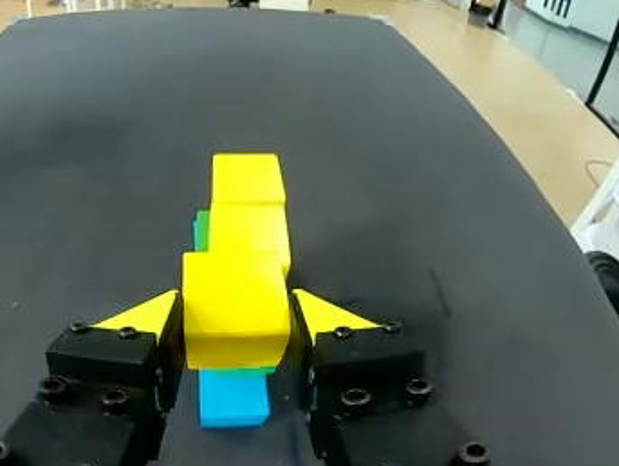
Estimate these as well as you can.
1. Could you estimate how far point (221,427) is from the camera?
Around 171 millimetres
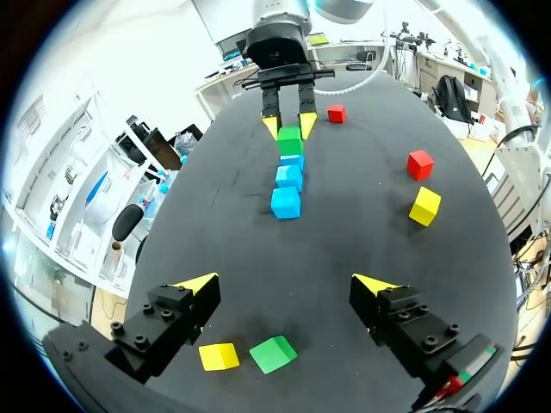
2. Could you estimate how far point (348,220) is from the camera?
Around 213 millimetres
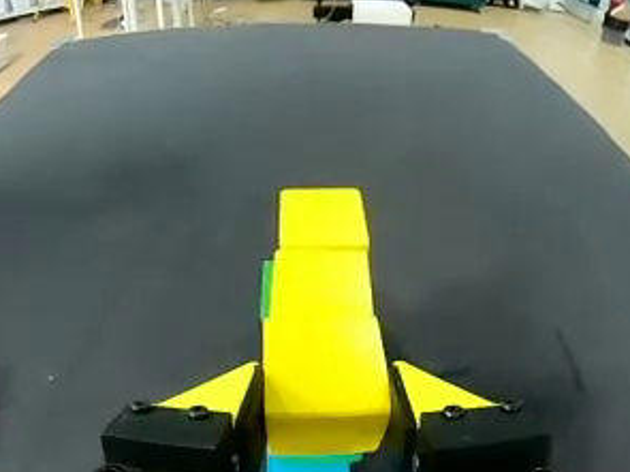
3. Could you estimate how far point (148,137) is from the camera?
Around 359 millimetres
